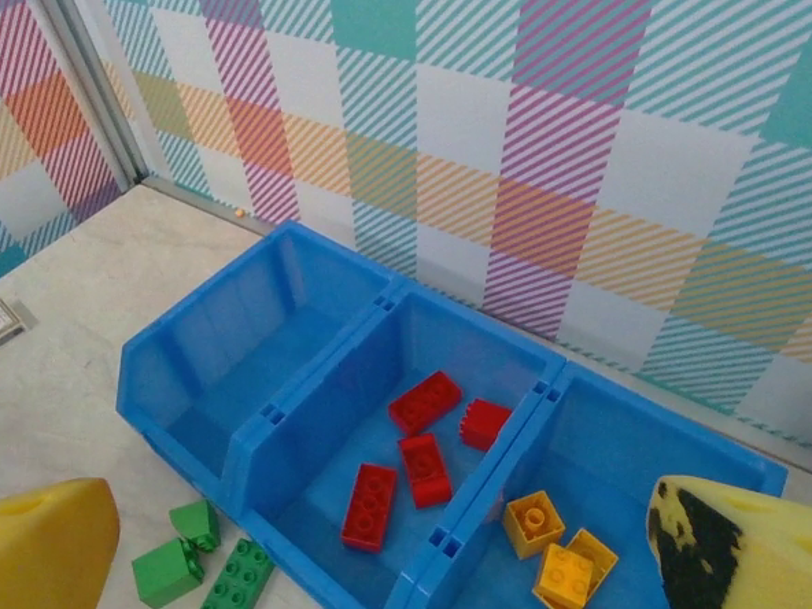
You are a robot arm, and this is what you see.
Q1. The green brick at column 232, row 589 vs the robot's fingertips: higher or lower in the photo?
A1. Lower.

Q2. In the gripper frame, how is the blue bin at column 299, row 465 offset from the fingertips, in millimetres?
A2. 65 mm to the left / 251 mm down / 280 mm forward.

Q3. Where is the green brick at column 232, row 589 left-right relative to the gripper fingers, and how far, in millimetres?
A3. 110 mm to the left.

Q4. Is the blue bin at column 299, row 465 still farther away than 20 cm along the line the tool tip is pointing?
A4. Yes.

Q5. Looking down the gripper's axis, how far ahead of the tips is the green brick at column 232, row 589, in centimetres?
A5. 20.1 cm.

